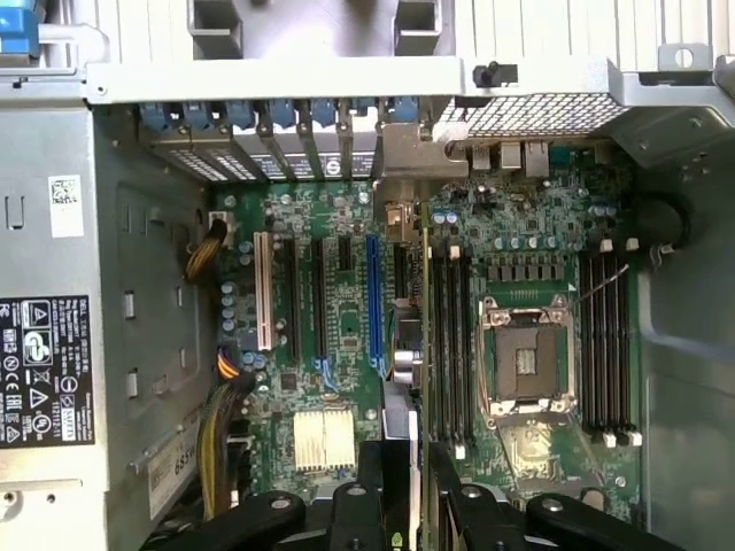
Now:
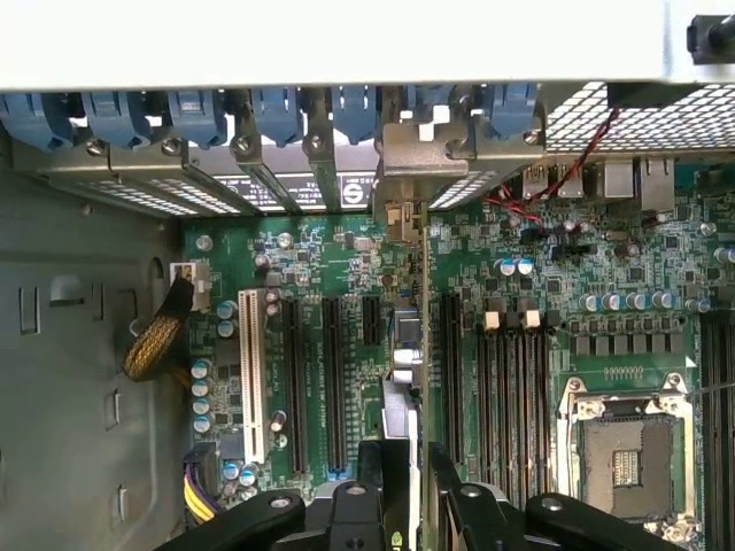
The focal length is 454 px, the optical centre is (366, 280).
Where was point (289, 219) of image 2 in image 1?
[289, 185]
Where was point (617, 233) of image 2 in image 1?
[518, 195]
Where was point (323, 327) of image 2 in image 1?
[312, 260]
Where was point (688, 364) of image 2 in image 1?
[570, 288]
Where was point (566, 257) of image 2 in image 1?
[482, 212]
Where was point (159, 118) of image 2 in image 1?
[217, 114]
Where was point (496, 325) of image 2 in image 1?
[430, 256]
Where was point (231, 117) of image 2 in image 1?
[257, 113]
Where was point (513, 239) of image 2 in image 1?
[445, 199]
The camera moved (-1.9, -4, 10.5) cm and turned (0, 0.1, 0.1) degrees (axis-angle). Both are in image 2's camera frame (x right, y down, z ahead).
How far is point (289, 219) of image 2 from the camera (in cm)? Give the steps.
In image 1: (289, 185)
Lens distortion: small
With the camera's turn undone = (289, 185) rotated by (0, -0.1, -0.1) degrees = (288, 185)
Parallax in y = 185 - 219 = -34 px
Pixels from centre = 185 - 280 = -95 px
Depth = (focal length * move down - pixels from centre * move ahead) / parallax = (454 * (-4) - (-95) * 10.5) / (-34) = (-1816 - (-997.5)) / (-34) = -818.5 / (-34) = 24.1 cm
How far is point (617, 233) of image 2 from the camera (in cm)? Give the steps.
In image 1: (518, 195)
Lens distortion: small
With the camera's turn undone = (518, 195) rotated by (0, -0.1, -0.1) degrees = (517, 195)
Parallax in x = 517 - 617 = -100 px
Pixels from centre = 517 - 366 = 151 px
Depth = (focal length * move right - pixels from centre * move ahead) / parallax = (454 * (-1.9) - 151 * 10.5) / (-100) = (-862.6 - 1585.5) / (-100) = -2448.1 / (-100) = 24.5 cm
